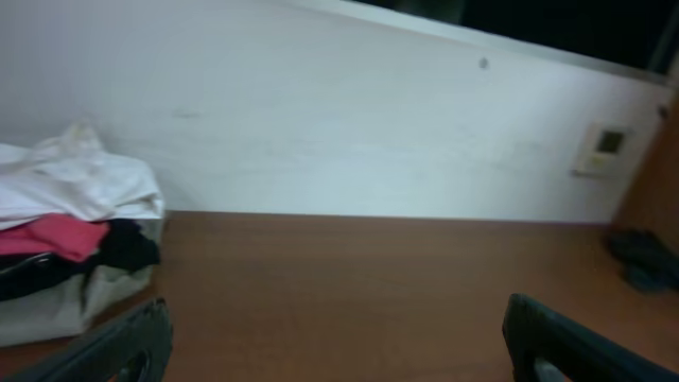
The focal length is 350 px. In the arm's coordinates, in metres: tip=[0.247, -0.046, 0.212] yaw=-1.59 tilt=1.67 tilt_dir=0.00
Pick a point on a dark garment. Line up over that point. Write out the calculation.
Dark garment: at (32, 272)
Where the gripper would land: below the picture
Offset right in the picture: about -0.278 m
Offset up in the picture: about 0.212 m
Picture right, in the arm's axes = (cos(yaw), sin(yaw)) = (cos(-1.59), sin(-1.59)) = (-0.019, -1.000)
Picture up, in the arm's axes = (-sin(yaw), cos(yaw)) = (1.000, -0.019)
Move = offset right * picture right + offset up * picture up = -0.278 * (-0.019, -1.000) + 0.212 * (1.000, -0.019) = (0.217, 0.274) m
Target = tip + move = (0.247, -0.046) + (0.217, 0.274) = (0.464, 0.228) m
Distance to move = sqrt(0.217^2 + 0.274^2) = 0.350 m
Lined up to begin with (within 0.02 m)? 0.350 >= 0.02, so no
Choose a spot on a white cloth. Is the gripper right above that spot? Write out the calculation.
White cloth: at (62, 176)
Where the gripper would land: below the picture
Offset right in the picture: about -0.289 m
Offset up in the picture: about 0.274 m
Picture right, in the arm's axes = (cos(yaw), sin(yaw)) = (cos(-1.59), sin(-1.59)) = (-0.019, -1.000)
Picture up, in the arm's axes = (-sin(yaw), cos(yaw)) = (1.000, -0.019)
Move = offset right * picture right + offset up * picture up = -0.289 * (-0.019, -1.000) + 0.274 * (1.000, -0.019) = (0.279, 0.284) m
Target = tip + move = (0.247, -0.046) + (0.279, 0.284) = (0.526, 0.238) m
Distance to move = sqrt(0.279^2 + 0.284^2) = 0.398 m
Lined up (within 0.02 m)? 0.398 >= 0.02, so no
